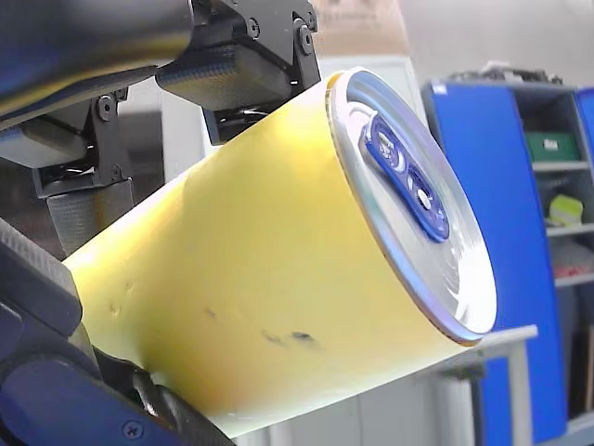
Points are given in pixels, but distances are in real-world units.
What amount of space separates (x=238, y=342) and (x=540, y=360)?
8.510 feet

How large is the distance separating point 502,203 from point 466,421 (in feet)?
3.073

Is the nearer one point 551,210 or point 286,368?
point 286,368

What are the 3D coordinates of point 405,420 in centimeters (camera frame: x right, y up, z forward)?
(57.9, -64.1, 225.9)

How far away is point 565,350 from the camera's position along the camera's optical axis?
2841mm

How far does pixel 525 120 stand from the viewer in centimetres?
314.2

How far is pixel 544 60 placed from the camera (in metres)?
3.225

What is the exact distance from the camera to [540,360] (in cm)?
238.0

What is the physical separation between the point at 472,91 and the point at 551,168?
0.660 m

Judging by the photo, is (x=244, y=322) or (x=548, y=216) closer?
(x=244, y=322)

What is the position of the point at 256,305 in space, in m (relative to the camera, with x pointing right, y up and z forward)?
(0.001, -0.012, 0.137)

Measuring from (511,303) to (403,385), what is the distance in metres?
0.600

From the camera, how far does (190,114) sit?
2.695 metres

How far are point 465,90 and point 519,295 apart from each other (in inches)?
37.27

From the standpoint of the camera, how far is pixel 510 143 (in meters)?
2.596

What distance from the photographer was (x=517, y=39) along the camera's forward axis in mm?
3218

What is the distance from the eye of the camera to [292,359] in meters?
0.138

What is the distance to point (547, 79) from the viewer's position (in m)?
2.966

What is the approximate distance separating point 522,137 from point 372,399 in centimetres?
138.4

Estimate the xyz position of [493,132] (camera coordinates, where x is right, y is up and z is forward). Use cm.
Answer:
(108.0, 53.2, 259.3)
